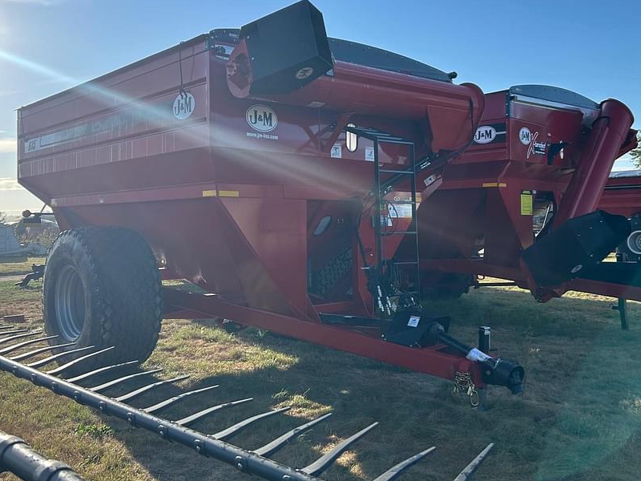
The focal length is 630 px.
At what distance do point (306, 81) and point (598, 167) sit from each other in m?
3.93

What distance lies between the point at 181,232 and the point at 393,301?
1677mm

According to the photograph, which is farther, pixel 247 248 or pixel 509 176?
pixel 509 176

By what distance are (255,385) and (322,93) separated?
7.08 ft

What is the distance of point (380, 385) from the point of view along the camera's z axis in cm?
470

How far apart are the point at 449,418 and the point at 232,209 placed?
1882 millimetres

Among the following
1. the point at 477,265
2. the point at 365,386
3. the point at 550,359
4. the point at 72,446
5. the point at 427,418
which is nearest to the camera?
the point at 72,446

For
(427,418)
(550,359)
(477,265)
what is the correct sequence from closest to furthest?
(427,418)
(550,359)
(477,265)

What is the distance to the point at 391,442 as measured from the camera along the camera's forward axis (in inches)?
140

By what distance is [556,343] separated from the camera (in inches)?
244

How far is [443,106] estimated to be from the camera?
461 cm

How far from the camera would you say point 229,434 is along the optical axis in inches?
75.0

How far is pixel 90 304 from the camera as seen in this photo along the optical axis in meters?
4.43

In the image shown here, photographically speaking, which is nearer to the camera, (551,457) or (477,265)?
(551,457)

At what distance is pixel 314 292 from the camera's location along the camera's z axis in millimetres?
5214

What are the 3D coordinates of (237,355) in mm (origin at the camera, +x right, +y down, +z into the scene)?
(-733, 1011, 5533)

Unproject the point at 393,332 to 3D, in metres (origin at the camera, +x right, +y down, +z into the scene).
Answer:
(0.43, 0.53, 3.70)

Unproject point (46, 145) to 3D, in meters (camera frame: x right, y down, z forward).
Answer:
(-2.56, -0.89, 5.73)

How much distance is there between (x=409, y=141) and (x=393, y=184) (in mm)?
346

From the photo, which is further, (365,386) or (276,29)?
(365,386)

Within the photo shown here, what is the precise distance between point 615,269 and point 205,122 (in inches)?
179

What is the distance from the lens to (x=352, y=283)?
15.8ft

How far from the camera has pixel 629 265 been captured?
6.27m
